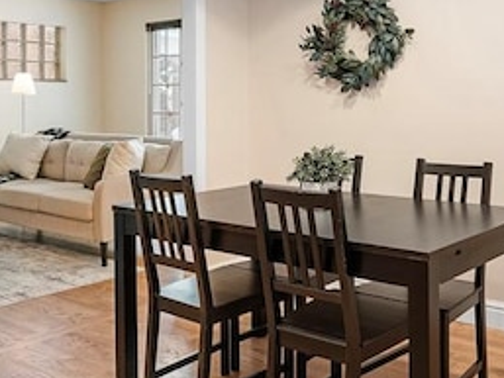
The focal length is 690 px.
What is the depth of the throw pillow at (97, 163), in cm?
546.9
